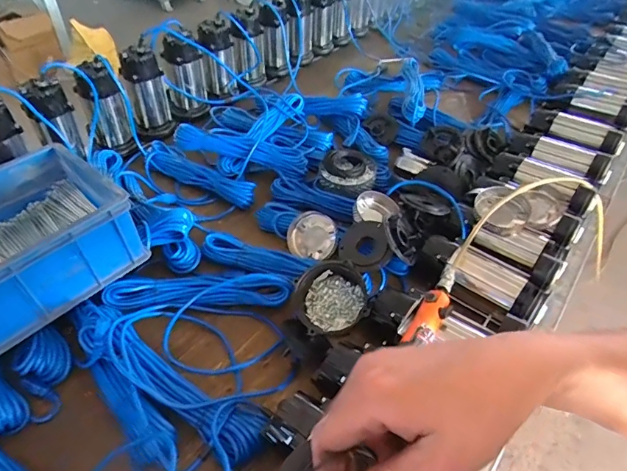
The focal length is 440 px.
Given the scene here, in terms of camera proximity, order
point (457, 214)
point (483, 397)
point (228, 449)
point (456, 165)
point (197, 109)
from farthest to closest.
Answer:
point (197, 109) → point (456, 165) → point (457, 214) → point (228, 449) → point (483, 397)

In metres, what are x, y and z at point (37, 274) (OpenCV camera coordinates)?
(-0.425, 0.060, 0.682)

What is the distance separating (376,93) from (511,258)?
2.557 ft

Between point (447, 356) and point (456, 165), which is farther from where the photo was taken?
point (456, 165)

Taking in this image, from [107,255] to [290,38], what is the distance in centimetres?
106.2

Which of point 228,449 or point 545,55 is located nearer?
point 228,449

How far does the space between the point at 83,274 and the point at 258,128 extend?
1.877 feet

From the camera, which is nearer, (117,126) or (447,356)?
(447,356)

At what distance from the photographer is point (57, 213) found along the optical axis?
88.7 cm

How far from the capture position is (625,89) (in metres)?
1.365

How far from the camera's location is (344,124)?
1.277 m

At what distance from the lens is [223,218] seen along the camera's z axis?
104.2 centimetres

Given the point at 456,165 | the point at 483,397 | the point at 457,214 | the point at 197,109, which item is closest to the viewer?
the point at 483,397

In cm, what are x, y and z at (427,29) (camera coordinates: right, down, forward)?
(51.9, -93.3, 200.9)

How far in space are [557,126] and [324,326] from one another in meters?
0.917

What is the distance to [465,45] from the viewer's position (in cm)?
173.2

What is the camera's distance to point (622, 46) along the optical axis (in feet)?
5.637

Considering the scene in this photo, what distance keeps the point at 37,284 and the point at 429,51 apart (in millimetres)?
1580

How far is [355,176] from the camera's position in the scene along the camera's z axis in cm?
102.0

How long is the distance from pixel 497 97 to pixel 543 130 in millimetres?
356

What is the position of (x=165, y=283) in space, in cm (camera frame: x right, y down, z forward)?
(-27.8, 9.0, 82.8)

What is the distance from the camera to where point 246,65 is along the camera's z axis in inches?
57.94

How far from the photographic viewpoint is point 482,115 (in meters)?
1.379
